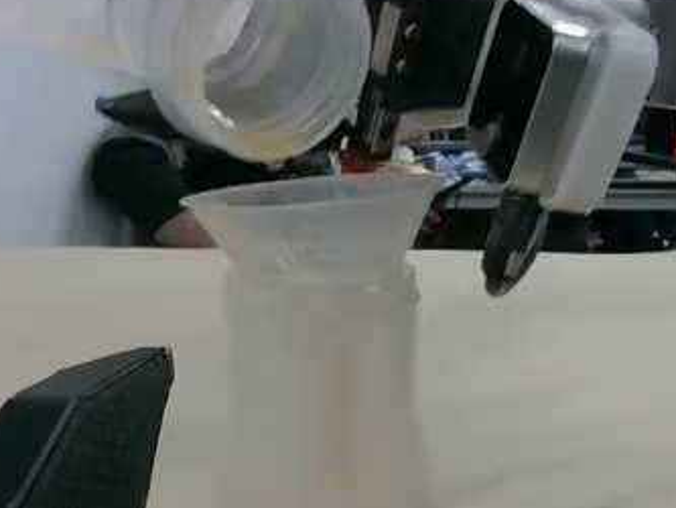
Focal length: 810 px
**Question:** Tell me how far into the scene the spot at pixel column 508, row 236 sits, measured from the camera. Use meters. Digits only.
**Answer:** 0.229

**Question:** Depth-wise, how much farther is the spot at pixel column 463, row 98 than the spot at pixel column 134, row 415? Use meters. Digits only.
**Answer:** 0.127

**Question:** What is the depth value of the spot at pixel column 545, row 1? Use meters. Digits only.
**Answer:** 0.209

